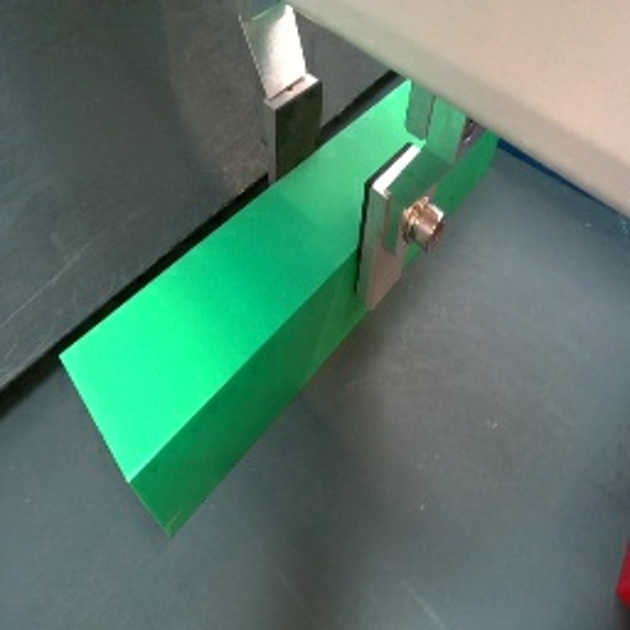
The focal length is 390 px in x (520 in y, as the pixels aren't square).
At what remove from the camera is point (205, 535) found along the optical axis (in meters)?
0.117

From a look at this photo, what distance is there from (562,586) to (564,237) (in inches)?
4.78

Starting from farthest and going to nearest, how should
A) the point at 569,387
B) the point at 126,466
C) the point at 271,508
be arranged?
1. the point at 569,387
2. the point at 271,508
3. the point at 126,466

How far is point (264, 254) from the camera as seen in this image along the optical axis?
0.136 metres

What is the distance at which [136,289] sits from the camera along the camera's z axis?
0.520 feet

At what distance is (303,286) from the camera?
131 mm

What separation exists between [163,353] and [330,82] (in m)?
0.153

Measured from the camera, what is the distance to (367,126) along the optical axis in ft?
0.582

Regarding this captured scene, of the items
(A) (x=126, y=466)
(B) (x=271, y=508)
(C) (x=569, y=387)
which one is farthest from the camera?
(C) (x=569, y=387)

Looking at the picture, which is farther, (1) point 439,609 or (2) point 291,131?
(2) point 291,131

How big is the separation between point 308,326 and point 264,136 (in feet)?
0.199

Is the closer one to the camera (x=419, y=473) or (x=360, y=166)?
(x=419, y=473)

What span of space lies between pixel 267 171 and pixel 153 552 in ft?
0.434

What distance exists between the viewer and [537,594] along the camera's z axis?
0.360 feet

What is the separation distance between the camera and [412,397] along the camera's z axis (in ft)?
0.459

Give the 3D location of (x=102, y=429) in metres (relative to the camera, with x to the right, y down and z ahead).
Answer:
(-0.056, 0.023, 0.105)

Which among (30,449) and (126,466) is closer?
(126,466)

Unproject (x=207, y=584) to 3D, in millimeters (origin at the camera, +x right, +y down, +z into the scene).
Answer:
(-29, 58, 111)

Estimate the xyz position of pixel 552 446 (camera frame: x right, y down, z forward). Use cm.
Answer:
(8.4, 3.3, 13.1)

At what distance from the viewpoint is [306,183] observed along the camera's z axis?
0.155m

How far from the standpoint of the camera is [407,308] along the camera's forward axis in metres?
0.159

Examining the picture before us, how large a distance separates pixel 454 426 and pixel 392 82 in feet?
0.598

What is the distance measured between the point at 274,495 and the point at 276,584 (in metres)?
0.020
